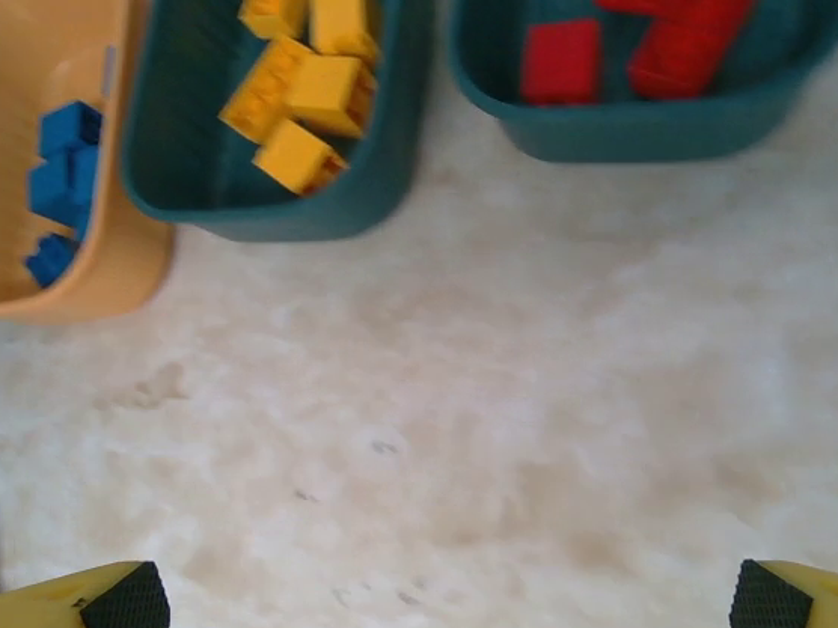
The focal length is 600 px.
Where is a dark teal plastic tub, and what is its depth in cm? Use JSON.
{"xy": [187, 166], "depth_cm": 36.8}
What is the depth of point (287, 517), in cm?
32.5
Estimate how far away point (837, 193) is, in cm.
26.0
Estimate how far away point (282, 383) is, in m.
0.342
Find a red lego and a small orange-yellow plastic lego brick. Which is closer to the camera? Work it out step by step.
Red lego: pixel (562, 51), depth ≈ 28.0 cm
Small orange-yellow plastic lego brick: pixel (294, 157), depth ≈ 32.6 cm
Compare the depths: 28.0 < 32.6
Answer: red lego
